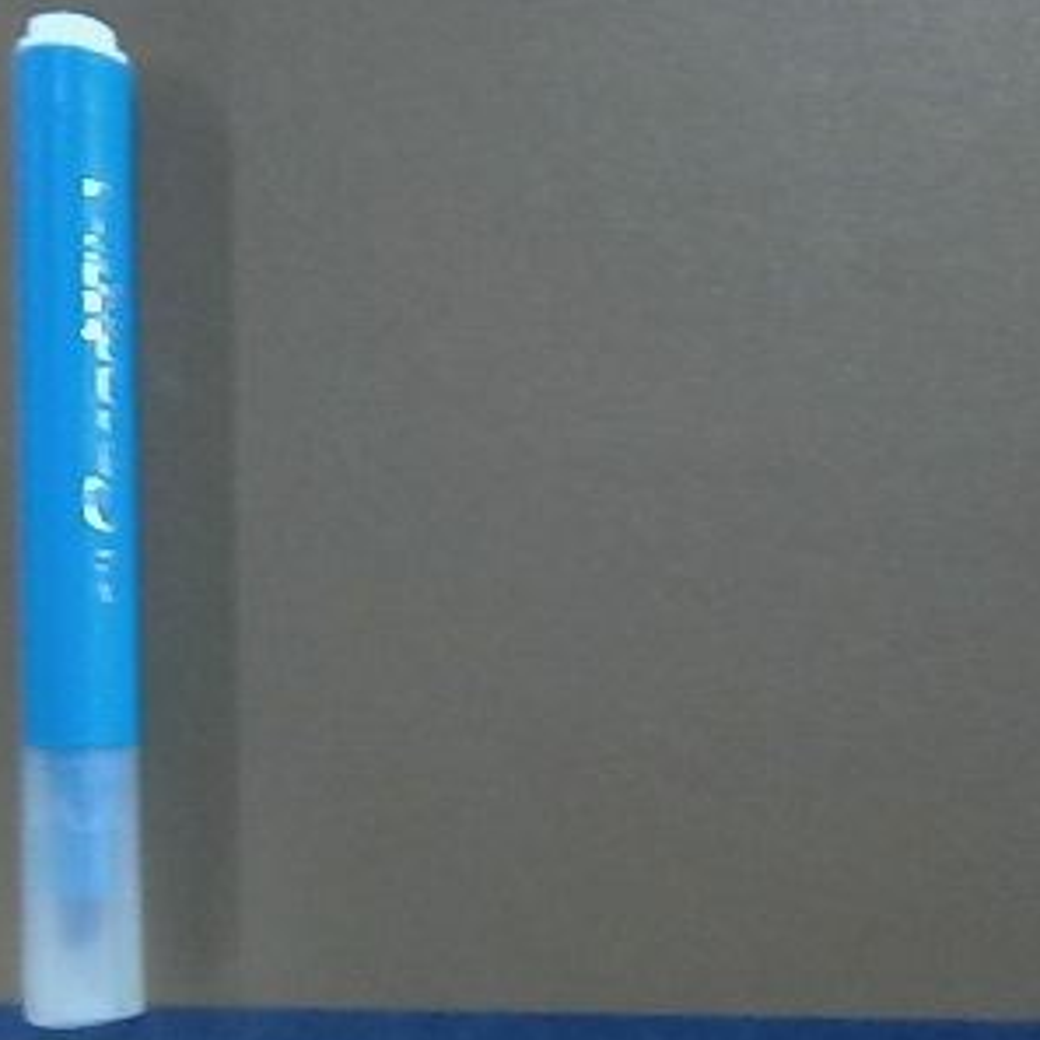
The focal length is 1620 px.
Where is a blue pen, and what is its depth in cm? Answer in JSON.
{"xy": [71, 71], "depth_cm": 21.3}
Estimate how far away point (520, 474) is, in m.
0.218
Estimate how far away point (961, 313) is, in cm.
21.4
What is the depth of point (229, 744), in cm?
21.9
